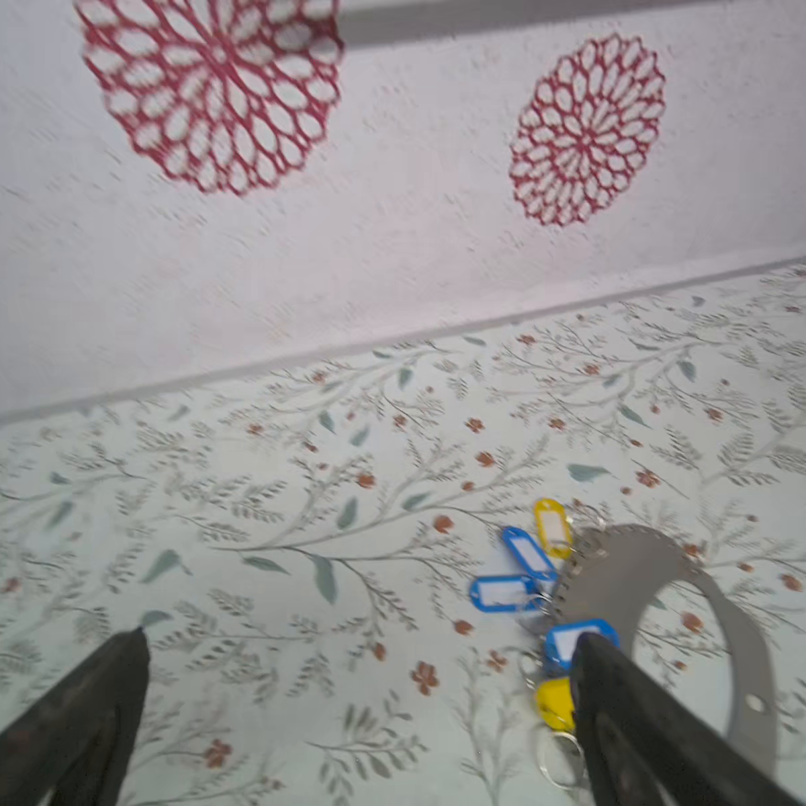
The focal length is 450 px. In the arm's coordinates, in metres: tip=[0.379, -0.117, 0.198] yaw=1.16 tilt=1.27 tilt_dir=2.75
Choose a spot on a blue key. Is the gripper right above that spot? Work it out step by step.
Blue key: pixel (504, 592)
Spot straight below the gripper: (370, 805)
Error right in the image ≈ 0.096 m
Error up in the image ≈ 0.105 m
Image right, in the arm's axes = (cos(yaw), sin(yaw)) = (cos(1.16), sin(1.16)) = (0.399, 0.917)
Image up, in the arm's axes = (-sin(yaw), cos(yaw)) = (-0.917, 0.399)
Move = error right × image right + error up × image up = 0.096 × (0.399, 0.917) + 0.105 × (-0.917, 0.399) = (-0.058, 0.130) m
Goal = tip + move = (0.379, -0.117) + (-0.058, 0.130) = (0.321, 0.013) m
Distance to move = √((-0.058)² + 0.130²) = 0.142 m
Lined up (within 0.02 m)? 0.142 ≥ 0.02, so no
